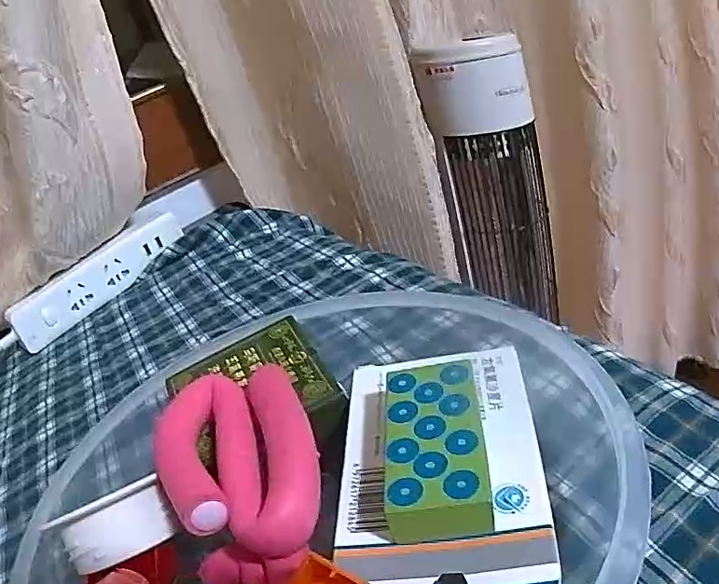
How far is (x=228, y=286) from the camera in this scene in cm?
42.1

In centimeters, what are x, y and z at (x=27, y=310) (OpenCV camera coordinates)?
(-28.6, 0.2, 44.2)

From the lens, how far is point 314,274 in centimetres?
39.1

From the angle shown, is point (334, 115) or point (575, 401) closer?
point (575, 401)

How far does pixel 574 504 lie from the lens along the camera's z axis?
16.0 centimetres

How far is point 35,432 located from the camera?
321 millimetres

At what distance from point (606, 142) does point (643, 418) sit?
647 millimetres

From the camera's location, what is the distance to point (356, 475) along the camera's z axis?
172mm

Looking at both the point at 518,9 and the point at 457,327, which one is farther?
the point at 518,9

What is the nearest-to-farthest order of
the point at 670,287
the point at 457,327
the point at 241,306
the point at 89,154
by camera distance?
the point at 457,327
the point at 241,306
the point at 89,154
the point at 670,287

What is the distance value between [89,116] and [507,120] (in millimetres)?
397

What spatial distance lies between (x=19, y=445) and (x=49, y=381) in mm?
75

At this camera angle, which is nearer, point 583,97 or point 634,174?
point 583,97

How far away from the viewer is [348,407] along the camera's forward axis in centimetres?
20.8

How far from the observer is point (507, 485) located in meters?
0.154

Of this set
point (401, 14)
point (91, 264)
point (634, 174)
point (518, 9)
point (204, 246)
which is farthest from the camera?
point (634, 174)

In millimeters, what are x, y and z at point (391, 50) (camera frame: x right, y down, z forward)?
(31, -226, 500)

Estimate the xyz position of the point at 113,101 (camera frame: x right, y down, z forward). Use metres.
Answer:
(-0.208, -0.180, 0.457)

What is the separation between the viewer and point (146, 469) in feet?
0.787

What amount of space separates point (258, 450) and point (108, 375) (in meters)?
0.228

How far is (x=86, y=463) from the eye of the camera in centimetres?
22.1

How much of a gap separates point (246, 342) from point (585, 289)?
0.740 metres

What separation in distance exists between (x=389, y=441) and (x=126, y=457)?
13.8cm
